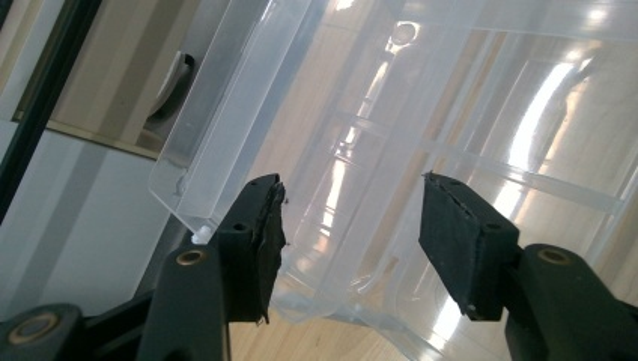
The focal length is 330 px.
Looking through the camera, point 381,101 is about 0.360 meters away.
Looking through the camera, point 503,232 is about 0.071 meters away.
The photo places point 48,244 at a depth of 1.137 meters.
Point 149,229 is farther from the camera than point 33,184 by 0.340 meters.
